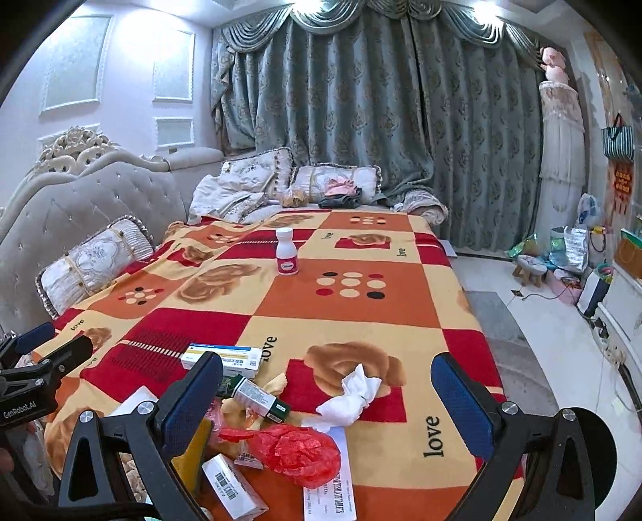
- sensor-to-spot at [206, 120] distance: 141.7 cm
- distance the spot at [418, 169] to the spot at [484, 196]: 45.0 cm
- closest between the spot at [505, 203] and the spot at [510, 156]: the spot at [510, 156]
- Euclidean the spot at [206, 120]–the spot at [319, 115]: 96.4 cm
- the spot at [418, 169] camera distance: 117.2 cm
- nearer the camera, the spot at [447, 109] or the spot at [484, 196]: the spot at [447, 109]
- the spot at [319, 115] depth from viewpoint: 113.3 cm
